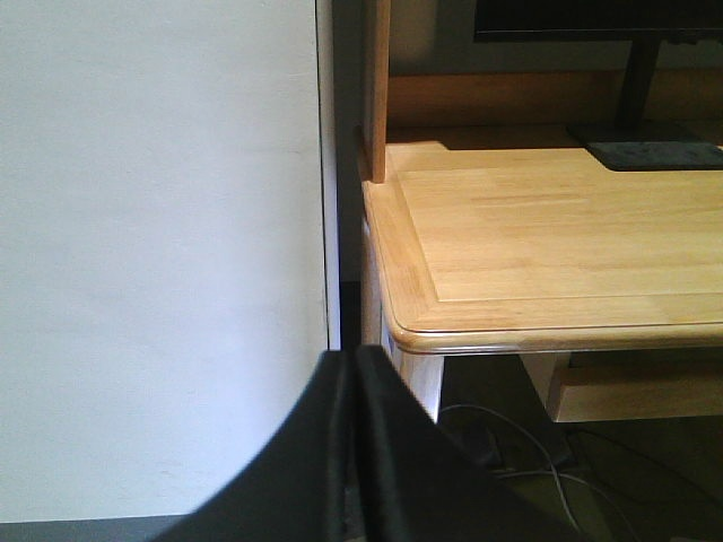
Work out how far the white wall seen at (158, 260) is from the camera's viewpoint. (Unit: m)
It's about 0.743 m away.

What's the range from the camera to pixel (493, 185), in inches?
I'd estimate 27.3 in.

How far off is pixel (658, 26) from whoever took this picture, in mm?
Pixel (658, 26) sits about 684 mm away.

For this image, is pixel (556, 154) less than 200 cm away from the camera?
yes

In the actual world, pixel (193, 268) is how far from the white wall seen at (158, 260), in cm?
Roughly 4.6 cm.

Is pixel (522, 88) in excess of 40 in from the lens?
no

